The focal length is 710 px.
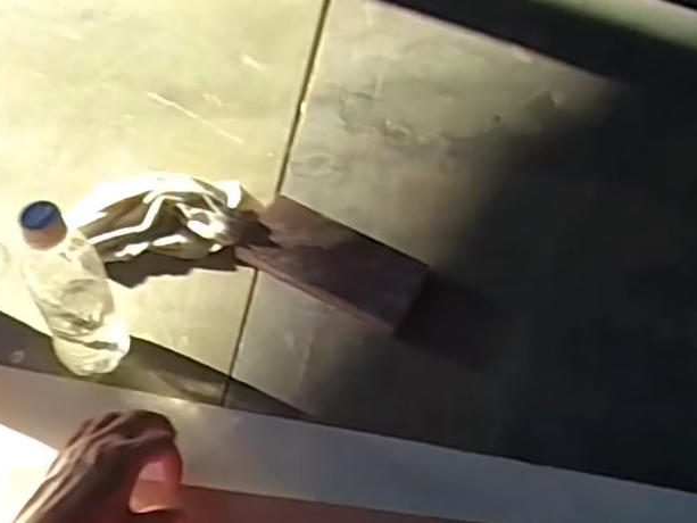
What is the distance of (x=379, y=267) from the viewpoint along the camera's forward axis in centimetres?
69.8

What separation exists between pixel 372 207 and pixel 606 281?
257 millimetres

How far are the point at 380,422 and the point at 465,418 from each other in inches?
3.49

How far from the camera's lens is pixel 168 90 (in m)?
0.831

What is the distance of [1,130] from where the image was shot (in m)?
0.782

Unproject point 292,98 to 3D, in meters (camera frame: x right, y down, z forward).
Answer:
(-0.066, -0.194, 0.841)

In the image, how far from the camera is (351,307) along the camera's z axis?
67.8 cm

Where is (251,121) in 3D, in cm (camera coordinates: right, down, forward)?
(-11.2, -16.2, 81.7)

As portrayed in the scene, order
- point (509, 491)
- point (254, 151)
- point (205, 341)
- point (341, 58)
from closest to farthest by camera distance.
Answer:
point (509, 491) → point (205, 341) → point (254, 151) → point (341, 58)

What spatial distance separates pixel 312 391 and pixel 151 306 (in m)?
0.175

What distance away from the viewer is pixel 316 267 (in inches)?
27.36

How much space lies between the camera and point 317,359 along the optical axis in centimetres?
65.3

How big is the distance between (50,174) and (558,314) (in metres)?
0.558

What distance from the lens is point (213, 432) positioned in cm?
58.5

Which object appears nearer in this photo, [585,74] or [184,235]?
[184,235]

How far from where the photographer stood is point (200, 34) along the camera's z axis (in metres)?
0.890

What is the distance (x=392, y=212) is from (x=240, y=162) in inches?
7.04

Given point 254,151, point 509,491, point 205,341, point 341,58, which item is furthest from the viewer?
point 341,58

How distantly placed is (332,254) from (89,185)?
0.924 ft

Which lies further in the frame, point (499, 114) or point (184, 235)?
point (499, 114)

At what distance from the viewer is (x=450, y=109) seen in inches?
33.28

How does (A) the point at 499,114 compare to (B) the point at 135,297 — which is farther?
(A) the point at 499,114

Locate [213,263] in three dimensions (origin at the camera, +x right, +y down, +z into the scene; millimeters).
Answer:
(-134, 2, 701)
